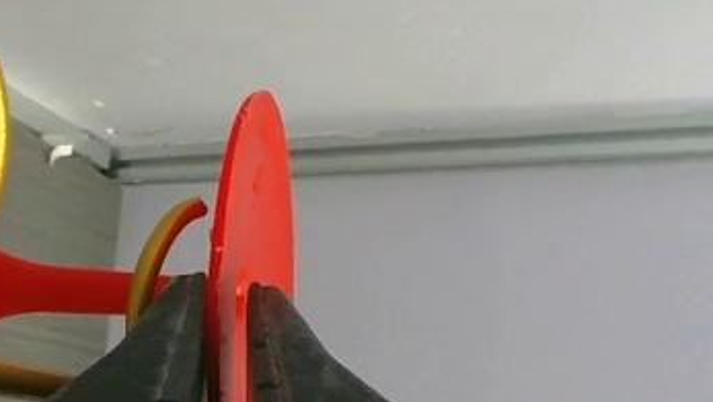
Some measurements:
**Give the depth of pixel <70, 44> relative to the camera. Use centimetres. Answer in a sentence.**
Along the camera's viewing axis, pixel <70, 44> is 58 cm out.

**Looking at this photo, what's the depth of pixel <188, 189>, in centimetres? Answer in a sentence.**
The camera is separated from pixel <188, 189> by 82 cm.

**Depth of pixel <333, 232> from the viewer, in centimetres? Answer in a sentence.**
The camera sees pixel <333, 232> at a depth of 78 cm.

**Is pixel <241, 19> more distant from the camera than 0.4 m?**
yes

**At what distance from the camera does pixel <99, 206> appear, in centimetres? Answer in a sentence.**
In camera coordinates, pixel <99, 206> has a depth of 76 cm.

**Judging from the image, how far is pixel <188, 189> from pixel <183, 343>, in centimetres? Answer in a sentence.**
Pixel <188, 189> and pixel <183, 343> sit about 72 cm from each other.

